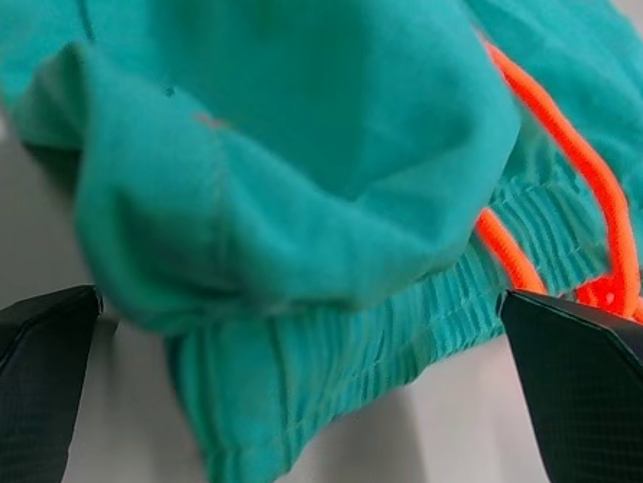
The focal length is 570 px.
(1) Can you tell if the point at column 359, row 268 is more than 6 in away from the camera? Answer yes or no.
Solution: no
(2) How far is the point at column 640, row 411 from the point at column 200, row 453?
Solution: The vector from the point at column 640, row 411 to the point at column 200, row 453 has a length of 2.6 in.
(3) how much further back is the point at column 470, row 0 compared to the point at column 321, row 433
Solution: Subtracting the depth of the point at column 321, row 433 from that of the point at column 470, row 0 gives 3.8 in.
